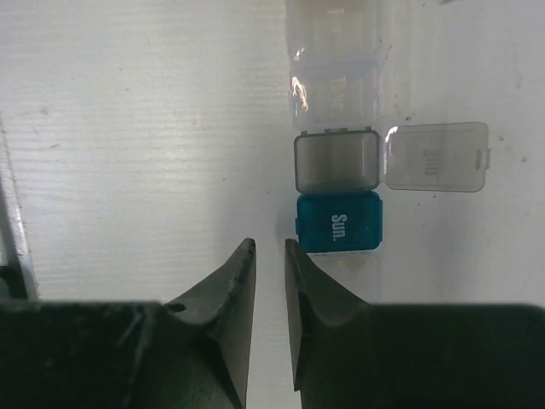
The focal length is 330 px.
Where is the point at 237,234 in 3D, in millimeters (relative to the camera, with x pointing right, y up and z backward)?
(-20, -15, -183)

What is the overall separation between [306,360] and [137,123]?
148mm

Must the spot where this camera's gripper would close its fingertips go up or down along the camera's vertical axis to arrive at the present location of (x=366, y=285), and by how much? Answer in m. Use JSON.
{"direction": "down", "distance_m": 0.026}

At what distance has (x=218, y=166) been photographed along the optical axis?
0.175m

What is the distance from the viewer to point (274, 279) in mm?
188

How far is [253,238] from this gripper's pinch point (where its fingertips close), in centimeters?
3.5

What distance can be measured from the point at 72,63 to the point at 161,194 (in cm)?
7.9

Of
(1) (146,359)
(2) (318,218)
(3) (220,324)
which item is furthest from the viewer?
(2) (318,218)

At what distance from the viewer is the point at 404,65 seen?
6.27 inches

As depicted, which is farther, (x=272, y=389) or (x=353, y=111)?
(x=272, y=389)

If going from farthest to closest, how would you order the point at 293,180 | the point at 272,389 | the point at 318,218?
the point at 272,389
the point at 293,180
the point at 318,218

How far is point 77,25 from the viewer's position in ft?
0.532

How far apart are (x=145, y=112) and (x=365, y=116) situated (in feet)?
0.369

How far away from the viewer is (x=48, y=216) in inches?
7.35

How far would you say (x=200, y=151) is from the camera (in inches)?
6.83

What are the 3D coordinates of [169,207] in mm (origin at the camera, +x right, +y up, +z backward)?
(-57, 0, -181)

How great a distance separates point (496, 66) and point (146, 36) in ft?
0.559

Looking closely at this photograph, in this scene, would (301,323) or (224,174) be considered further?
(224,174)

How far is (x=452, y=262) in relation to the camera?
18.0 centimetres

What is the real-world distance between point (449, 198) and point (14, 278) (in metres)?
0.255

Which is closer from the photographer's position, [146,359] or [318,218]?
[146,359]

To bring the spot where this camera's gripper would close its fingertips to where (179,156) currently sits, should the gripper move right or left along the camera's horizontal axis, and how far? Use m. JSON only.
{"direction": "left", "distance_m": 0.048}

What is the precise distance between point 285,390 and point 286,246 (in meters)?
0.106

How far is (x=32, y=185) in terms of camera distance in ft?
0.599

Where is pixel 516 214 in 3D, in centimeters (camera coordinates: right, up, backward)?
(12.8, -0.4, -17.3)

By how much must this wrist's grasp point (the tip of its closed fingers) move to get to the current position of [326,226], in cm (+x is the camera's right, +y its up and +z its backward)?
(2.6, 0.9, -0.5)

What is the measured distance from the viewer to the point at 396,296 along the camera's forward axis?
0.186m
